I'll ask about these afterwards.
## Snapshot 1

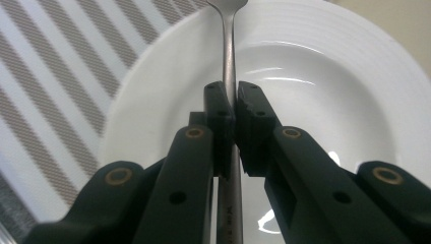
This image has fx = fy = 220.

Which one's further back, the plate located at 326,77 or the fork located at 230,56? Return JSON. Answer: {"answer": "plate"}
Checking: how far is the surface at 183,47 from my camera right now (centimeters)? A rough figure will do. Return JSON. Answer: {"answer_cm": 13}
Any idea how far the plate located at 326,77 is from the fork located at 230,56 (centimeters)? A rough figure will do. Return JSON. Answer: {"answer_cm": 8}
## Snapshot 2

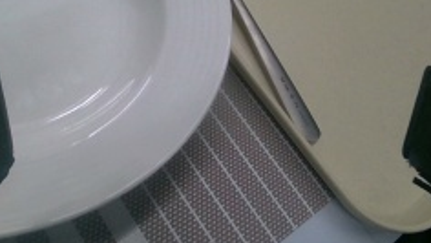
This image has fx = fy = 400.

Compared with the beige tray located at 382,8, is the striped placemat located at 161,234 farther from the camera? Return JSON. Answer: {"answer": false}
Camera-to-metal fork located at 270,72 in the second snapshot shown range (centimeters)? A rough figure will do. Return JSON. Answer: {"answer_cm": 22}
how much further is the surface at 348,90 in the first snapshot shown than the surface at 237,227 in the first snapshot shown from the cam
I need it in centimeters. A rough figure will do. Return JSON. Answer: {"answer_cm": 7}
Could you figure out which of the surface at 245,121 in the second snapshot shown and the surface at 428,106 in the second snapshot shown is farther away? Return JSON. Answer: {"answer": "surface at 245,121 in the second snapshot shown"}
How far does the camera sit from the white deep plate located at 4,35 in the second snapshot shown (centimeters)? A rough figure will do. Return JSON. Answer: {"answer_cm": 18}
